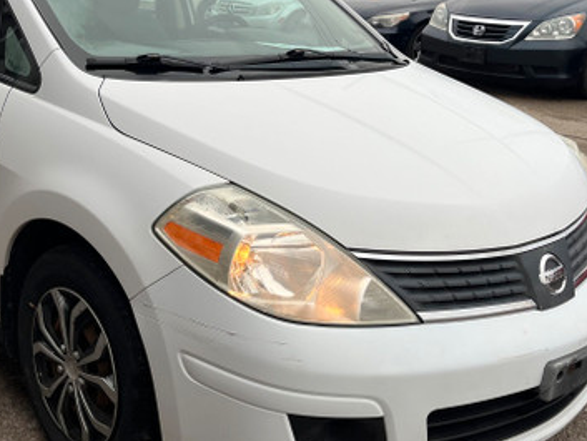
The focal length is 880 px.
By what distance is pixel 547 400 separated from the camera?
2.18 m

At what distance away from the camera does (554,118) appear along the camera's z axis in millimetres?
8323

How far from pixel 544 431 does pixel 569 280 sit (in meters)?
0.39

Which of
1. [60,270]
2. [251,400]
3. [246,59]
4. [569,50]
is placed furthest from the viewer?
[569,50]

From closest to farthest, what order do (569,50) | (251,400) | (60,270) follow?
(251,400), (60,270), (569,50)

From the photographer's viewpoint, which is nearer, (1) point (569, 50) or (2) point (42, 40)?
(2) point (42, 40)

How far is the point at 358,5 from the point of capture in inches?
414

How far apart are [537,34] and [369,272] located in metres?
7.37

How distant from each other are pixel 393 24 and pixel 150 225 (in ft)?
28.1

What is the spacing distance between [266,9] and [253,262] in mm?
1517

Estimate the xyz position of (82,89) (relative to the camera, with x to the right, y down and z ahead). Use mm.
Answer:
(-581, -362, 2369)

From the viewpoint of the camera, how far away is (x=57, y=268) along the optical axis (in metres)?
2.30

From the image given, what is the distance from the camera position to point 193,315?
1952mm

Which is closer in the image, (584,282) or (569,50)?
(584,282)

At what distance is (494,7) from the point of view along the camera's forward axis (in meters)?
9.04

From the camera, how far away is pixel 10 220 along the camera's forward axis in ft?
8.04

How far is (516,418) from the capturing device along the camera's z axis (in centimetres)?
222

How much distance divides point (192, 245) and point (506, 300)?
0.76m

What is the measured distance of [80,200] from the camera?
2.19m

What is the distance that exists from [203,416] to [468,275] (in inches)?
27.6

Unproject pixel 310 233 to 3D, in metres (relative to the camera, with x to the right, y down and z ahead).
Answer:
(0.04, 0.03, 2.01)

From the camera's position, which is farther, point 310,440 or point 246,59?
point 246,59

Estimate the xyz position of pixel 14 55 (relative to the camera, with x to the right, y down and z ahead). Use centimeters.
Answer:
(-84, -50, 258)
